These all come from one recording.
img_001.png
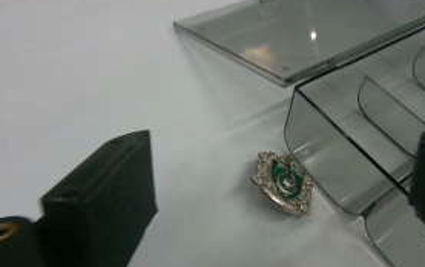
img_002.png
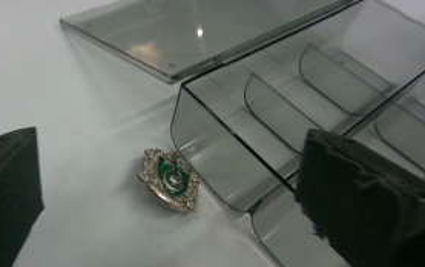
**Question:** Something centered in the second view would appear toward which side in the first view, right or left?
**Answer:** Right

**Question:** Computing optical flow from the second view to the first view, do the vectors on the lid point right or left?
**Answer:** Right

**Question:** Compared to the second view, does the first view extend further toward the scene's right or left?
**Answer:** Left

